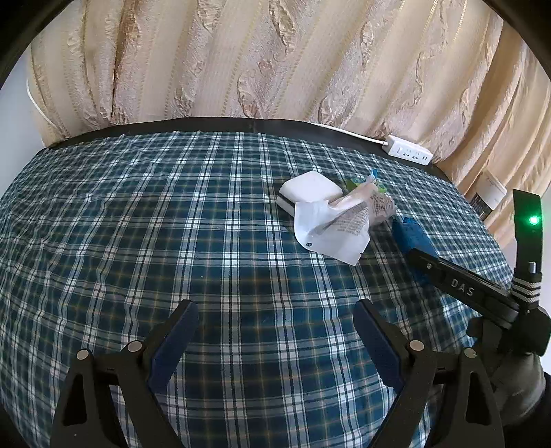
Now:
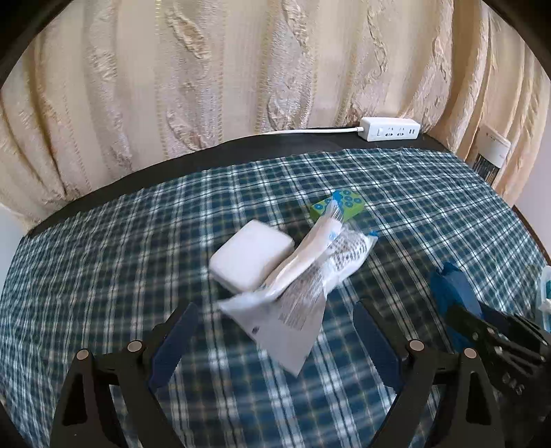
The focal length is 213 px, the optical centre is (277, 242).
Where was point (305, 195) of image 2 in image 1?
[343, 173]
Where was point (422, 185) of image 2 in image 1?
[426, 196]
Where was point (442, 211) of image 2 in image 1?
[438, 217]
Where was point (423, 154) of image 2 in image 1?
[430, 178]
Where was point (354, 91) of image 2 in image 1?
[388, 112]
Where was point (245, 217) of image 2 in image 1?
[298, 173]
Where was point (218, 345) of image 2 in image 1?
[277, 250]
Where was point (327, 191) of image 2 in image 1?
[358, 176]
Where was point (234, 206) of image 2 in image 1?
[288, 163]
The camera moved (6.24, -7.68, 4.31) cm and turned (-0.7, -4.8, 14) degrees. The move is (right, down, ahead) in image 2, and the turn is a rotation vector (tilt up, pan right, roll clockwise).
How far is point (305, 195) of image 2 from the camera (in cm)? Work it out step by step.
Match in image 1: (343, 173)
Lens distortion: too large to triangulate
Estimated depth ≈ 25.1 cm
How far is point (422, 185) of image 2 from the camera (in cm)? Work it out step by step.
Match in image 1: (426, 196)
Lens distortion: too large to triangulate
Estimated depth ≈ 26.9 cm
